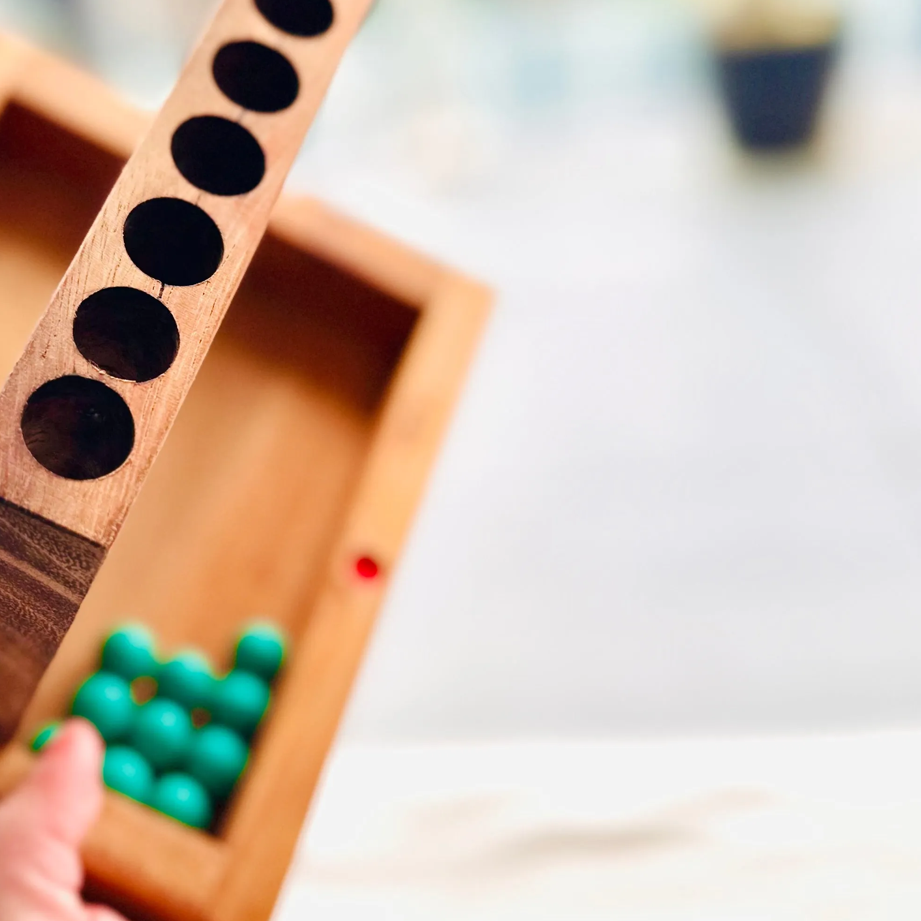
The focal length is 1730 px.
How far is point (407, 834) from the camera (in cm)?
182.4
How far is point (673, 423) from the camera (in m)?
3.16
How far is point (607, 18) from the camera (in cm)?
465.0
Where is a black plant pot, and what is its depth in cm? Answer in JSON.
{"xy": [774, 93], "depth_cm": 397.8}
